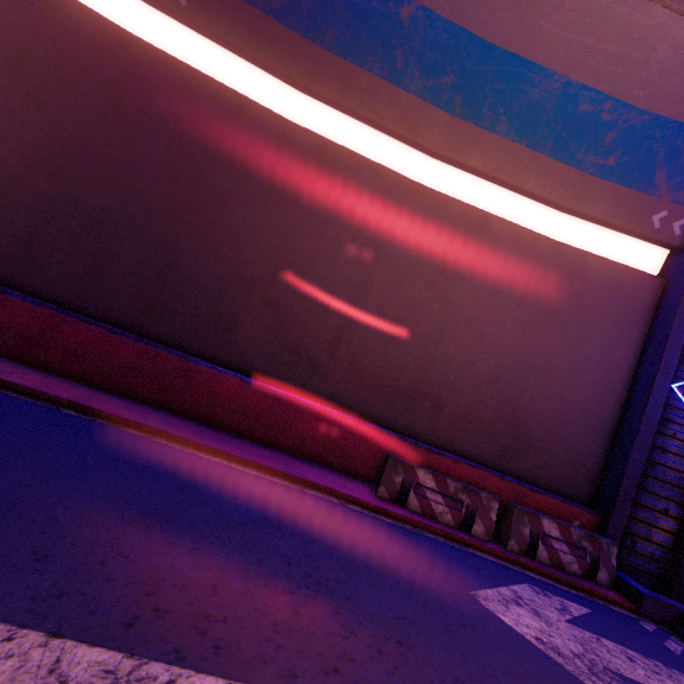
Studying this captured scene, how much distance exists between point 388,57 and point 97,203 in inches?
297

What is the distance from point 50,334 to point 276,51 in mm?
8153

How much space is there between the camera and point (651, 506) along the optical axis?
8.88m

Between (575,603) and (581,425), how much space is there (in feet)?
15.1

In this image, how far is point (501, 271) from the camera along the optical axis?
400 inches

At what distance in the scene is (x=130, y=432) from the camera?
254 inches

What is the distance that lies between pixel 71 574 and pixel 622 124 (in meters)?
12.8

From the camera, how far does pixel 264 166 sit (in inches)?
375

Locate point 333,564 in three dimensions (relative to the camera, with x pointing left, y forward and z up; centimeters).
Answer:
(11, 455, -272)

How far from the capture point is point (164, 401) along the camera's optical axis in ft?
27.5

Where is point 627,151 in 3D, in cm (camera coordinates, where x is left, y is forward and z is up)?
(-700, 948, 466)

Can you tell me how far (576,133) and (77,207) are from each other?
38.9 ft

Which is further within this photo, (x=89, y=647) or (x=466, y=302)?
(x=466, y=302)

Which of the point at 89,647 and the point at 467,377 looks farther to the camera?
the point at 467,377

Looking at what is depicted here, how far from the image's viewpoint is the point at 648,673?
4.85 m

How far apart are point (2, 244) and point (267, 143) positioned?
6.22 meters

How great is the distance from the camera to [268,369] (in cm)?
933

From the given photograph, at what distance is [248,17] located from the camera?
893cm

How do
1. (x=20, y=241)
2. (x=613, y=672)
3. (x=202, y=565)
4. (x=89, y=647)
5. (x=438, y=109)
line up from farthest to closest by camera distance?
1. (x=438, y=109)
2. (x=20, y=241)
3. (x=613, y=672)
4. (x=202, y=565)
5. (x=89, y=647)

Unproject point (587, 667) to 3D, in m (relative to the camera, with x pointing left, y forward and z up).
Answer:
(-2.91, 4.39, -3.88)

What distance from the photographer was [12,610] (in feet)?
7.73

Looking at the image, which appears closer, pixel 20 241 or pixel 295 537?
pixel 295 537

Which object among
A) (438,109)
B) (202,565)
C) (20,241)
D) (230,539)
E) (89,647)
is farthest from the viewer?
(438,109)
